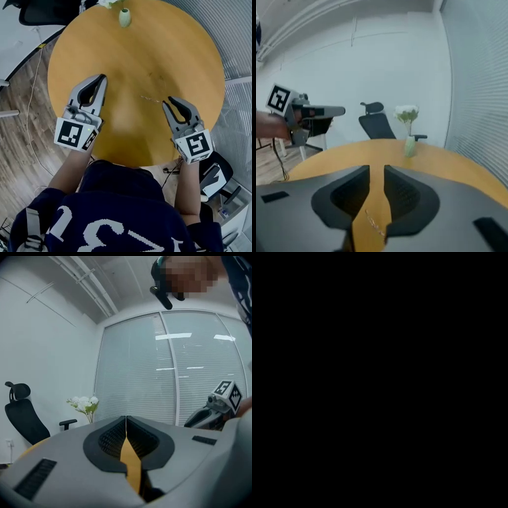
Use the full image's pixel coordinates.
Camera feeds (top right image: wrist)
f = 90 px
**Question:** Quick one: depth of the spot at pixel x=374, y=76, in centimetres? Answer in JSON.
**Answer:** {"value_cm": 122.4}

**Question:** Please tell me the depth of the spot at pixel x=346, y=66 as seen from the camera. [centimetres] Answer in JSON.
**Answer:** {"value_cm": 125.2}

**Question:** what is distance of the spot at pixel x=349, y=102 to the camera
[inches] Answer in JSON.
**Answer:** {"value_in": 55.0}

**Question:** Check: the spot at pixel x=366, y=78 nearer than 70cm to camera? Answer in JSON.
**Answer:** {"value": false}

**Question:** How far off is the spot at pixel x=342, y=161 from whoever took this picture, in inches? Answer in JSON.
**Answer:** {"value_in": 18.0}

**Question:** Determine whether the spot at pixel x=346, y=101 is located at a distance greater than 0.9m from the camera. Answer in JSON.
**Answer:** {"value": true}

